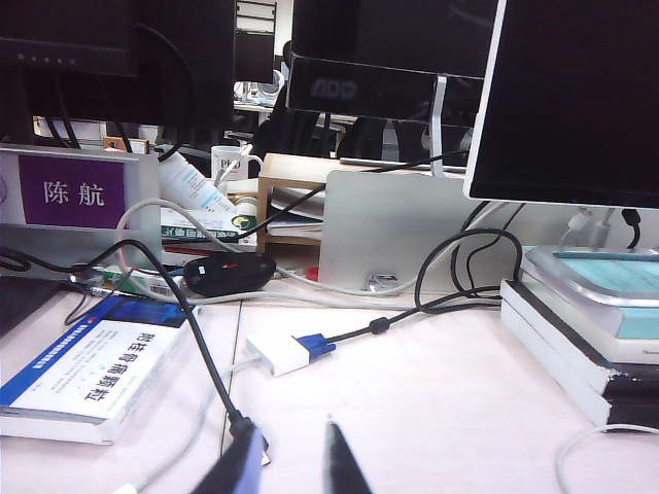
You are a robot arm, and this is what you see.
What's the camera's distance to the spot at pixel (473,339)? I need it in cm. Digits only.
54.5

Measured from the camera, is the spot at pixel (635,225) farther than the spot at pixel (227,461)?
yes

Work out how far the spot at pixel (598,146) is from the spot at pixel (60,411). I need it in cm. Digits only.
49.3

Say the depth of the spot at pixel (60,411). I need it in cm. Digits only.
34.2

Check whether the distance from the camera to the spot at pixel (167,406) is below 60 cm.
yes

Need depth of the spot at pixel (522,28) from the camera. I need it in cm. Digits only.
38.1

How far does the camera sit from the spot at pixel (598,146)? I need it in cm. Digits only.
42.5

